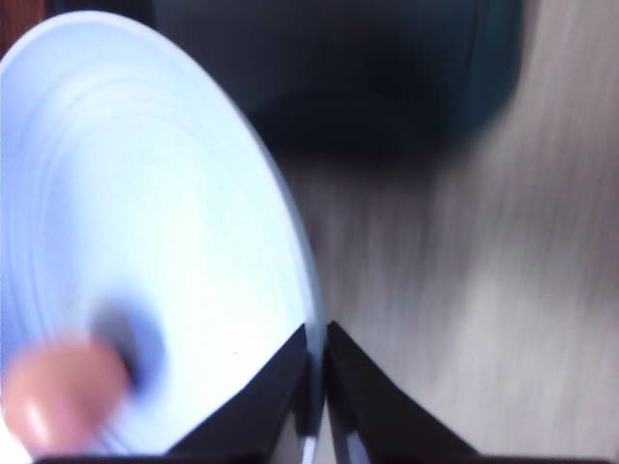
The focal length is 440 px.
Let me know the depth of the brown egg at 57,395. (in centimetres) Roughly 15.5 centimetres.
